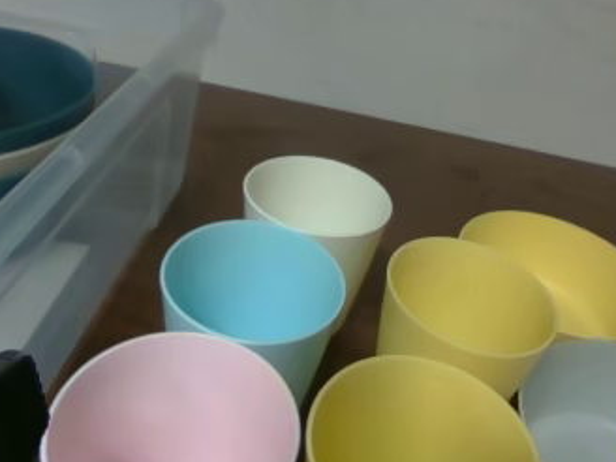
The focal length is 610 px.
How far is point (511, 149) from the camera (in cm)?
60.7
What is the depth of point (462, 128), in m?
0.612
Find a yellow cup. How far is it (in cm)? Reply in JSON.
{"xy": [466, 310], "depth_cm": 31.1}
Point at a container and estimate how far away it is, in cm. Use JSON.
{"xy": [2, 258], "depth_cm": 17.3}
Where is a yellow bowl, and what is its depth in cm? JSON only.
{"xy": [603, 292], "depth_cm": 39.0}
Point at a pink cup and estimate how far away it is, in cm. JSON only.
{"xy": [169, 446], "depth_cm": 23.8}
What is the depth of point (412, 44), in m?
0.576
